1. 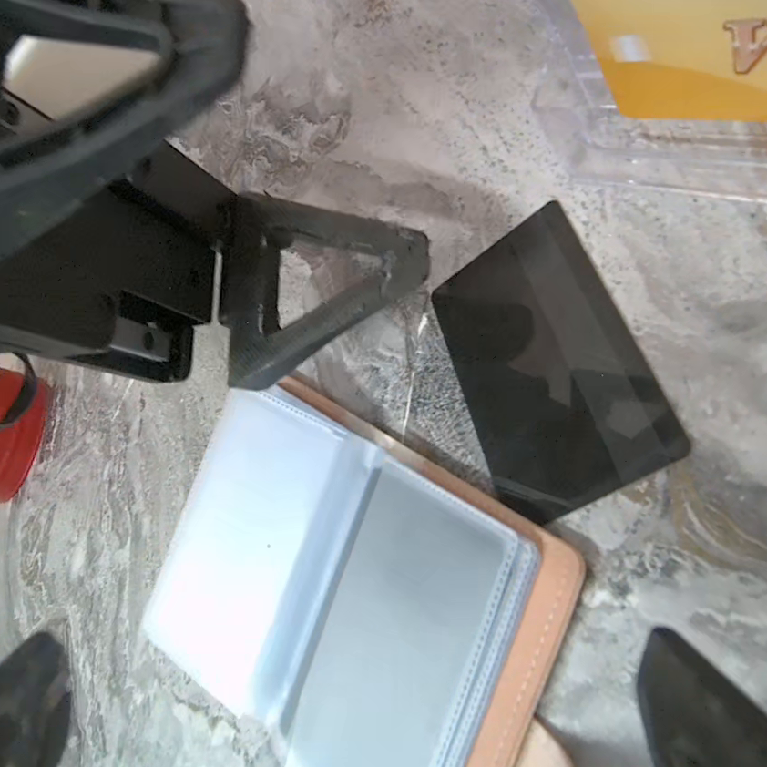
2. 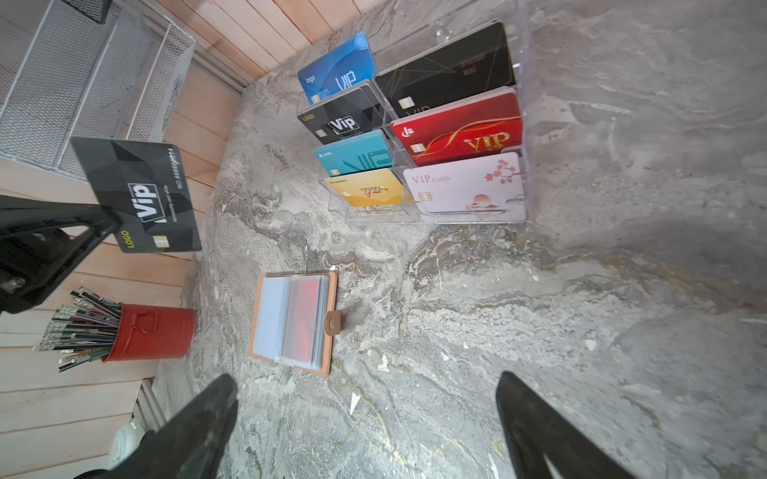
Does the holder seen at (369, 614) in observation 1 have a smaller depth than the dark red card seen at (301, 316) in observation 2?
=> yep
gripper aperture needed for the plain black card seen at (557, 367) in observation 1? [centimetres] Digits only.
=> 5.3
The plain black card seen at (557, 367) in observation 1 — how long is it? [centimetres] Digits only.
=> 8.4
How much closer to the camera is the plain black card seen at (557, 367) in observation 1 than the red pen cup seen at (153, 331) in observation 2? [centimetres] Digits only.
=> 30.2
